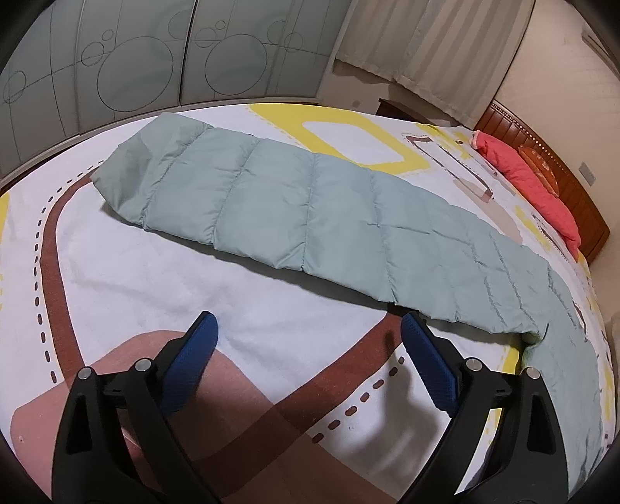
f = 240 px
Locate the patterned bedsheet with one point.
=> x=155, y=271
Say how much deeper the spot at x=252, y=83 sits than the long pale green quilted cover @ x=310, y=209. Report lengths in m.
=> 1.307
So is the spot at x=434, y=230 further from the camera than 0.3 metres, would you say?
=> No.
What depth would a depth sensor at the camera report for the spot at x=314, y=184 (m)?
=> 0.192
